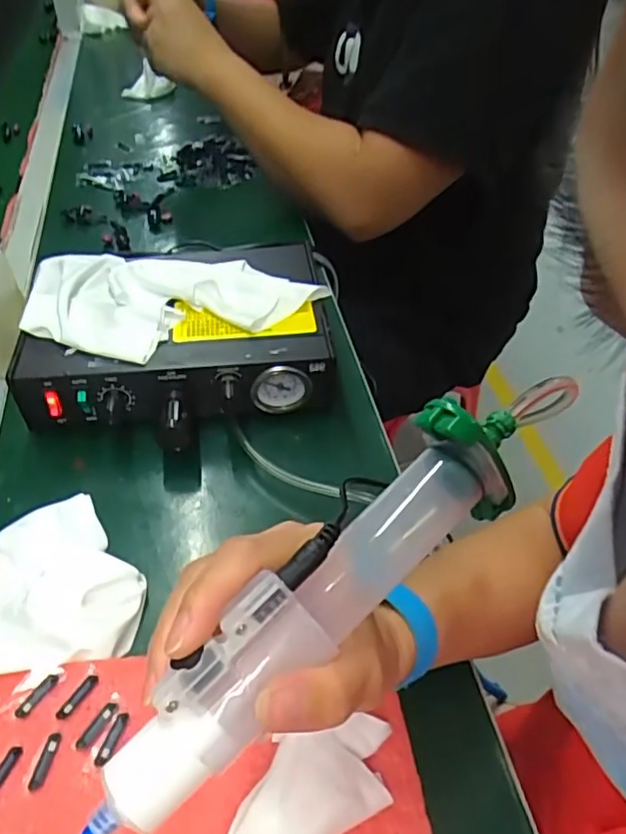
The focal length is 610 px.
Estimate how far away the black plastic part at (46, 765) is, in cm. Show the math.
Endpoints: (57, 732), (32, 792)
True size: about 3.2 cm
Size in pixels = sqrt((57 - 32)^2 + (792 - 732)^2) = 65 px
Distance from the camera = focal length * true size / size in pixels = 610 * 3.2 / 65 = 30.0 cm
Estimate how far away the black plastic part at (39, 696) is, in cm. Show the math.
Endpoints: (56, 674), (17, 717)
True size: about 3.1 cm
Size in pixels = sqrt((56 - 17)^2 + (717 - 674)^2) = 58 px
Distance from the camera = focal length * true size / size in pixels = 610 * 3.1 / 58 = 32.6 cm
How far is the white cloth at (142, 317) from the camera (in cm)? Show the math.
Endpoints: (33, 282), (330, 295)
True size: about 23.1 cm
Size in pixels = sqrt((330 - 33)^2 + (295 - 282)^2) = 297 px
Distance from the camera = focal length * true size / size in pixels = 610 * 23.1 / 297 = 47.4 cm
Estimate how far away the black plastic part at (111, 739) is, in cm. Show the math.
Endpoints: (126, 712), (98, 767)
True size: about 3.1 cm
Size in pixels = sqrt((126 - 98)^2 + (767 - 712)^2) = 62 px
Distance from the camera = focal length * true size / size in pixels = 610 * 3.1 / 62 = 30.5 cm
